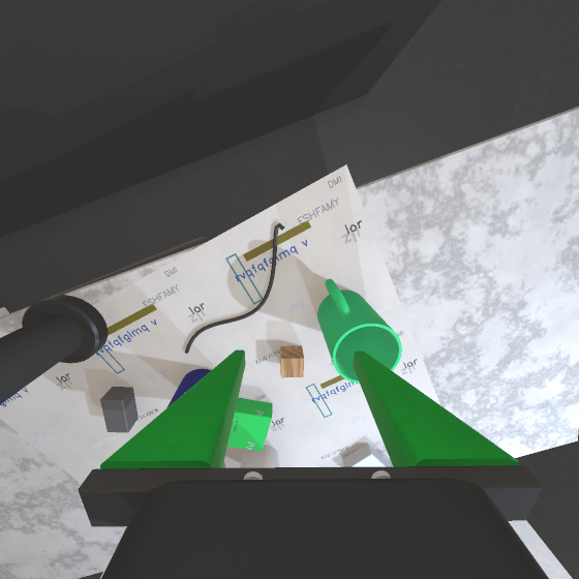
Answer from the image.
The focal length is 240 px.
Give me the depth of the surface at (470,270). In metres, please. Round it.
0.32 m
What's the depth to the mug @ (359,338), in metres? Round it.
0.32 m
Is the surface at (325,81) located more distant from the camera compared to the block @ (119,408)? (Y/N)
Y
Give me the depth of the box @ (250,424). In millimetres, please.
352 mm
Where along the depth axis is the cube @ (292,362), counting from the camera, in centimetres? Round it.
32 cm
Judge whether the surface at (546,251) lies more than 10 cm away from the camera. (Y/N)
Y
